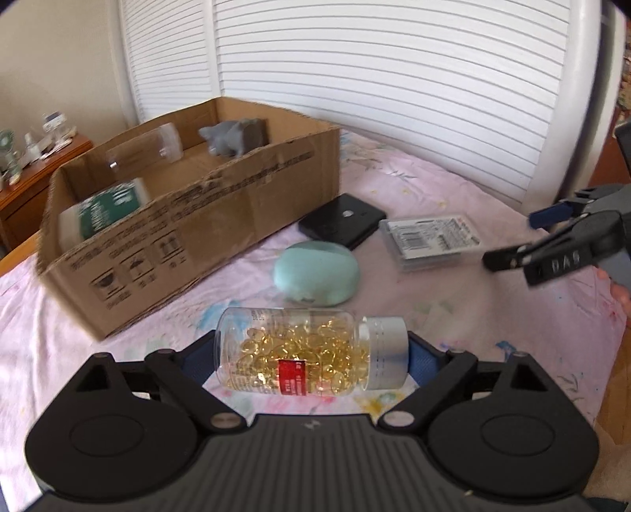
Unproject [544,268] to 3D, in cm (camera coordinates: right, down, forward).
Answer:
(14.0, 0.2, 13.7)

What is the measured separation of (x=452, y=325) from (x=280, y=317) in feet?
0.406

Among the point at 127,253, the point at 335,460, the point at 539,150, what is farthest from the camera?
the point at 539,150

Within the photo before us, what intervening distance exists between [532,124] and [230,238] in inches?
17.36

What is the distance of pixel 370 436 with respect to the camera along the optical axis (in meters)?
0.055

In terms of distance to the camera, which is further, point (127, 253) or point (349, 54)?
point (349, 54)

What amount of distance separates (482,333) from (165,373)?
0.618ft

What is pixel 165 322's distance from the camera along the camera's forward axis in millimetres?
185

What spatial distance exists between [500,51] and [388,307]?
15.92 inches

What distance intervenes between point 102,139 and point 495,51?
4.907 feet

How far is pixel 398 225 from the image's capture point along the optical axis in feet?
0.779

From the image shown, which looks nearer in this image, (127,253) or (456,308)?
(127,253)

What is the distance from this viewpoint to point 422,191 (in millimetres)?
290

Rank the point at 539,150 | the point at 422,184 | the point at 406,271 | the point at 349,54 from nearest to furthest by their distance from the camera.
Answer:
1. the point at 406,271
2. the point at 422,184
3. the point at 539,150
4. the point at 349,54

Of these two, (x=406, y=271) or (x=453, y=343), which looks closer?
(x=453, y=343)

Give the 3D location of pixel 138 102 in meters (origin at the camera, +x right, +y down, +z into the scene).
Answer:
(-0.814, -0.761, 1.036)

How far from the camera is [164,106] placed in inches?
36.30

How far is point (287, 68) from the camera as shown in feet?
1.675

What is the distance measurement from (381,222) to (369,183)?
0.073 meters

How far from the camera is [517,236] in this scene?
23.9 centimetres

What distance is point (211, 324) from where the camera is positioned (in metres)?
0.185

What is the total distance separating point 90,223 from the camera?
0.572ft

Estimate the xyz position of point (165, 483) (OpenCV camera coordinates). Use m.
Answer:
(-0.027, 0.040, 0.038)
